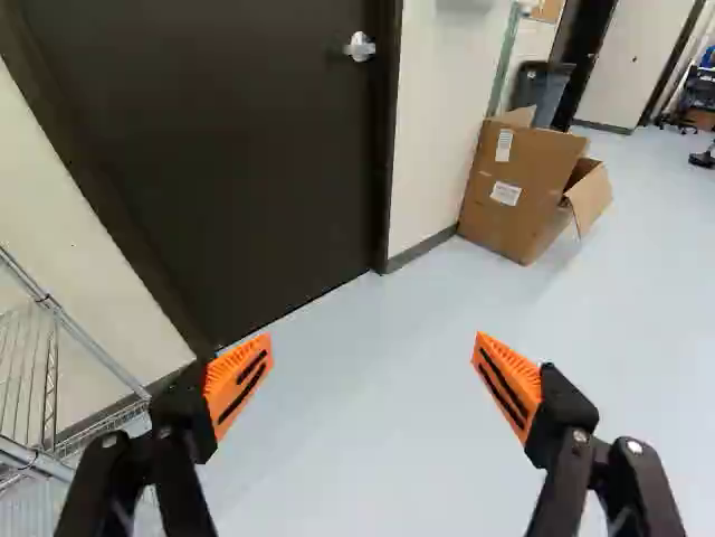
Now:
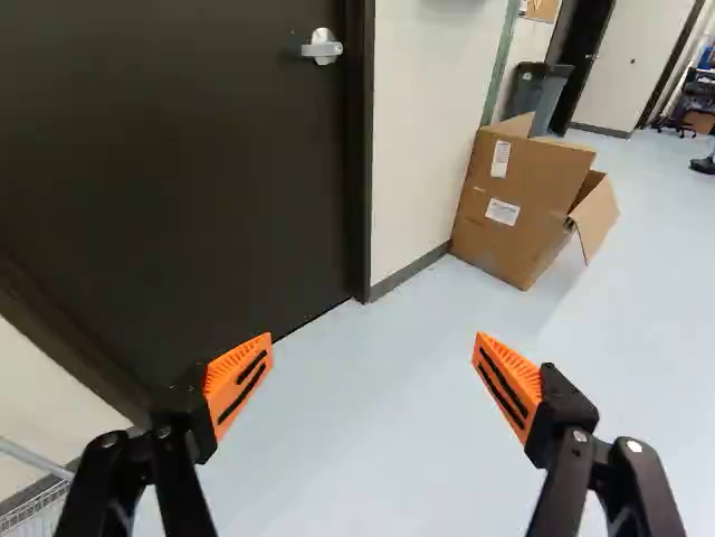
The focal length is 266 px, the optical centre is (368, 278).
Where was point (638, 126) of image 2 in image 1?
[640, 123]
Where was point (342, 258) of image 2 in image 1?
[364, 232]
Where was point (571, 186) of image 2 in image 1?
[564, 168]
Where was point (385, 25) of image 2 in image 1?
[409, 30]
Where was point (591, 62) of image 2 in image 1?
[593, 60]
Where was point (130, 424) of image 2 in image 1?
[193, 359]
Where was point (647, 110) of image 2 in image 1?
[649, 107]
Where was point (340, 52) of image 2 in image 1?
[373, 51]
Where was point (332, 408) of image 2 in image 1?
[357, 355]
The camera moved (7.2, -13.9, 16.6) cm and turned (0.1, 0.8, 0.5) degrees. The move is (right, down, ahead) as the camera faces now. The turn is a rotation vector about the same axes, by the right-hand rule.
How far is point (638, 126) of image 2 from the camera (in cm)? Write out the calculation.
Match in image 1: (640, 123)
Lens distortion: too large to triangulate
Depth ≈ 403.6 cm
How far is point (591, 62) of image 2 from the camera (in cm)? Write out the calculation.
Match in image 1: (593, 60)
Lens distortion: too large to triangulate
Depth ≈ 313.2 cm
